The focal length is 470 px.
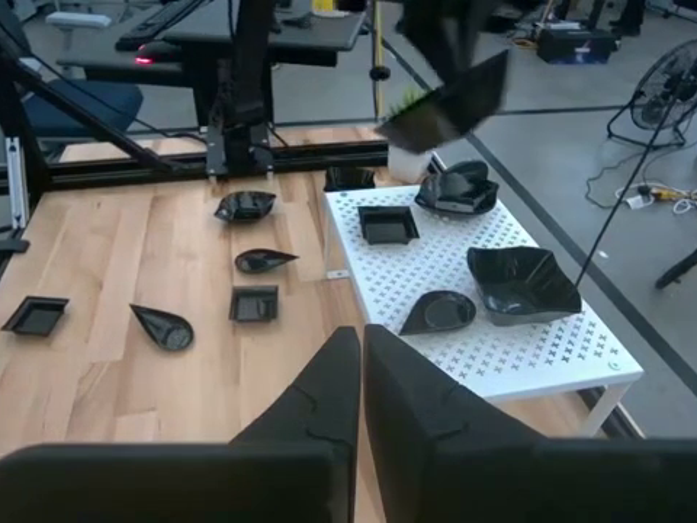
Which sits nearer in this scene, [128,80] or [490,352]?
[490,352]

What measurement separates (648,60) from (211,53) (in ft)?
15.103

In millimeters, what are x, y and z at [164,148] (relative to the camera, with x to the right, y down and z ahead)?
(-376, -230, 937)

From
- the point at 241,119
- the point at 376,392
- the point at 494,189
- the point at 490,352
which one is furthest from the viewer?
the point at 241,119

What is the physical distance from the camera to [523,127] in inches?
126.71

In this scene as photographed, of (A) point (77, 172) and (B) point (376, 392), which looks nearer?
(B) point (376, 392)

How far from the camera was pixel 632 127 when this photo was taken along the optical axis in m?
3.272

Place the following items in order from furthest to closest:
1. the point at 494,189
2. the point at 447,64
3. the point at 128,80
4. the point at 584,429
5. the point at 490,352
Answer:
the point at 128,80 > the point at 494,189 > the point at 584,429 > the point at 490,352 > the point at 447,64

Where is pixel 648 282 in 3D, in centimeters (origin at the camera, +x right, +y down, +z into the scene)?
(130.7, 9.3, 213.5)

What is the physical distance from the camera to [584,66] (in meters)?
4.190

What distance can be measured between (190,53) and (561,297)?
103.5 cm

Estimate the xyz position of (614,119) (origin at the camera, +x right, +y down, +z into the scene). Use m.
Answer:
(1.723, -0.919, 3.158)

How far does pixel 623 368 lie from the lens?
1.370 ft

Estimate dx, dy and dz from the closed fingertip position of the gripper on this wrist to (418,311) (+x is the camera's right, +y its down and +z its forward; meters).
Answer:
(0.060, 0.027, 0.328)

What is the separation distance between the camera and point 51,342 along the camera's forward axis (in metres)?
0.565

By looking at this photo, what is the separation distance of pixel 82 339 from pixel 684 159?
352.1 cm

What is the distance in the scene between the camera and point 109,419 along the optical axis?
0.494 m

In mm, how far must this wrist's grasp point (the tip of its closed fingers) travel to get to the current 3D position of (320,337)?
497

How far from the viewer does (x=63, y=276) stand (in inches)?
25.72

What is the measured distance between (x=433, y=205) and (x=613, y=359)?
245 mm

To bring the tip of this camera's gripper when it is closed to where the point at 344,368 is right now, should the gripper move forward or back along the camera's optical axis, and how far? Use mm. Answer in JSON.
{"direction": "back", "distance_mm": 30}

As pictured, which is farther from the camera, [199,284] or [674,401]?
[674,401]

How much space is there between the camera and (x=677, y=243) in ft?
7.770

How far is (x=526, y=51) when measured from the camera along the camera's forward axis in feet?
14.216

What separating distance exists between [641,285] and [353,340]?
7.857 ft

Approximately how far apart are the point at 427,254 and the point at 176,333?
0.322 meters

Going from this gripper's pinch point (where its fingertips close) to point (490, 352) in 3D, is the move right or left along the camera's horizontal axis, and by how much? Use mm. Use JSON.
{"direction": "right", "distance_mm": 120}
